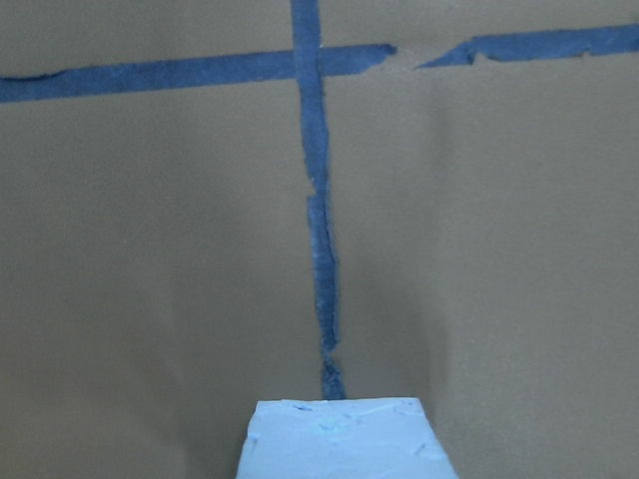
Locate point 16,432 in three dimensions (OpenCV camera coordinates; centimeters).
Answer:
(-11.5, 7.2, 17.5)

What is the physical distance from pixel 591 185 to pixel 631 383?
7.9cm

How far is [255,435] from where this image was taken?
13.7 cm

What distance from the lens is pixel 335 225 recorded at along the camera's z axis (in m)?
0.173

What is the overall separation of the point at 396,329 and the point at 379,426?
0.141ft

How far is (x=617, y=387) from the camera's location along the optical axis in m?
0.179

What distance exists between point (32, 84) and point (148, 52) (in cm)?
4.4

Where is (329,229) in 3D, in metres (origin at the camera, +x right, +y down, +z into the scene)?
(0.004, -0.005, 0.172)

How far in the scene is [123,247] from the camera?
17.2cm

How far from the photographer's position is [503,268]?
0.176m

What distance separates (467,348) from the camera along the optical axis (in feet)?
0.581

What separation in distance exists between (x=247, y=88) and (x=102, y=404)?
0.428 feet

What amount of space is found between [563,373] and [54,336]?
19.4 centimetres

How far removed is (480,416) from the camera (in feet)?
0.586

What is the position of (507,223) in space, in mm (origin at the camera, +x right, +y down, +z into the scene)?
(71, -7, 175)

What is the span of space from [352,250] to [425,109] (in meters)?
0.059

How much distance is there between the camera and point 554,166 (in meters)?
0.174

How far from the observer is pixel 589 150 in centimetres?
17.4
